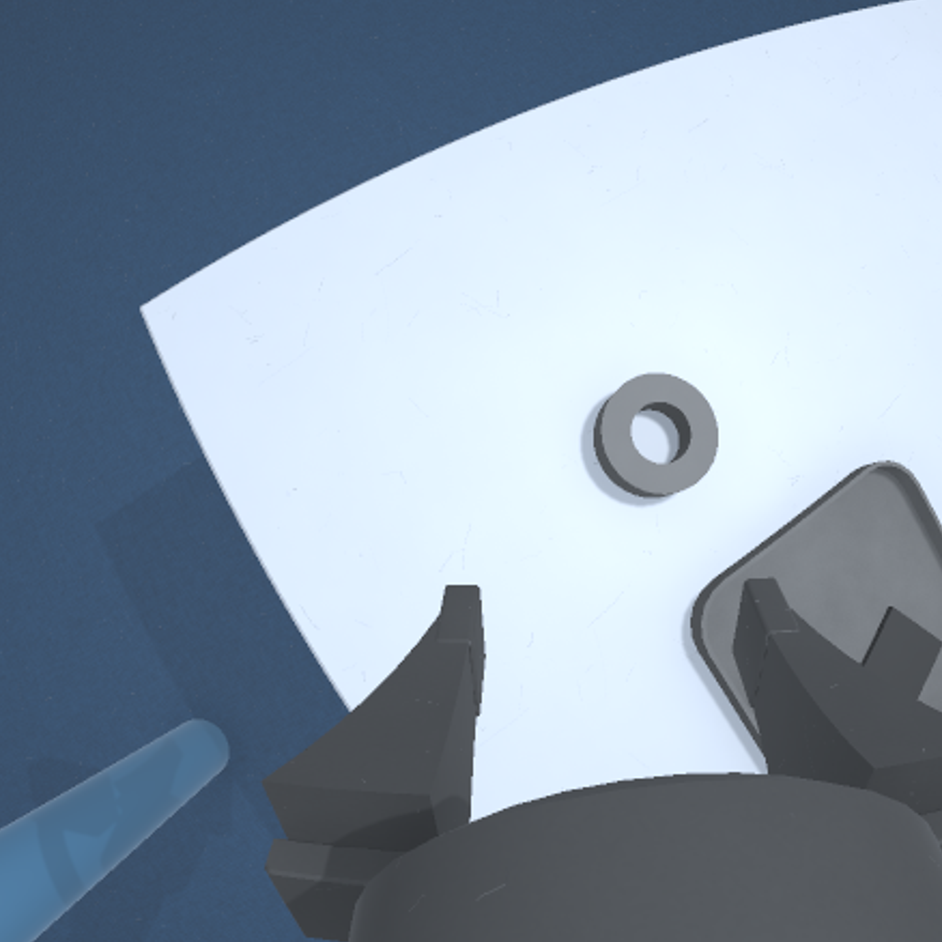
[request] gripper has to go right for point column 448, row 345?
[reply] No.
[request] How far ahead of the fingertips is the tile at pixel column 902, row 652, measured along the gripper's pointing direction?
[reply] ~16.5 cm.
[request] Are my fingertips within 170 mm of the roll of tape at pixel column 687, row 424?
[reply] No.
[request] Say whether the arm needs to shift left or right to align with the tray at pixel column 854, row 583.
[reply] Right.
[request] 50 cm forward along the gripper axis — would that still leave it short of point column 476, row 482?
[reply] No.
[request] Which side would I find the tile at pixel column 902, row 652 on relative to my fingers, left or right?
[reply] Right.
